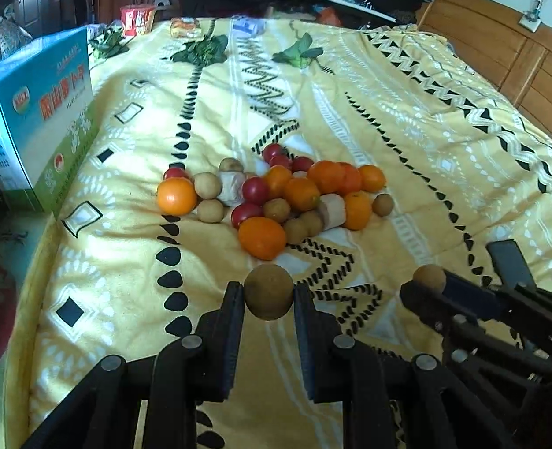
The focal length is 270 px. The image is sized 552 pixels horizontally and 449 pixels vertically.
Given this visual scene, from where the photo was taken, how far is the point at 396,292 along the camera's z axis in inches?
8.09

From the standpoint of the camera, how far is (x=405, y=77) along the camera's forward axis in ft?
2.121

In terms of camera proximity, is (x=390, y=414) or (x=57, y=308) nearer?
(x=390, y=414)

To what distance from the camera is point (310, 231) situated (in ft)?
0.808

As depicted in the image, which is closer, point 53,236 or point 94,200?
point 53,236

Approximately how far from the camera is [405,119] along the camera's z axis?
45.5 centimetres

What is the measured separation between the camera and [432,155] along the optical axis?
38.5 cm

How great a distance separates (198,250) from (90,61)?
2.084ft

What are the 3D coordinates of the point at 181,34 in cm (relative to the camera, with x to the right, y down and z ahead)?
(-28.3, -57.4, 63.7)

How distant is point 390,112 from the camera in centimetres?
46.0

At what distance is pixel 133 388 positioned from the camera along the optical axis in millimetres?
61

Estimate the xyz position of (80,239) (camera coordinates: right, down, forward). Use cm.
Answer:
(-16.2, 1.3, 18.2)

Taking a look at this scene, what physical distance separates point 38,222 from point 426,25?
155.2cm

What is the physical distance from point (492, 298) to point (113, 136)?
15.60 inches

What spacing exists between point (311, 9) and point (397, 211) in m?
1.343

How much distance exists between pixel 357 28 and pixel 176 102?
3.975ft

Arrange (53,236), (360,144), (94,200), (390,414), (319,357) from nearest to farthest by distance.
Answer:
(390,414) → (319,357) → (53,236) → (94,200) → (360,144)

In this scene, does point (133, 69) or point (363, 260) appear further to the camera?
point (133, 69)

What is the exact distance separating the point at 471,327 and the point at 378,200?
20.2cm

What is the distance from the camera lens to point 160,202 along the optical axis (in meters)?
0.223

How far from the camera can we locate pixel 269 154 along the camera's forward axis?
0.311 metres

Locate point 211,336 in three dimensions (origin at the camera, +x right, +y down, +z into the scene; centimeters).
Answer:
(-2.1, 3.6, 8.1)

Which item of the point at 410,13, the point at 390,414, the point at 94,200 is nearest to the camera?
the point at 390,414
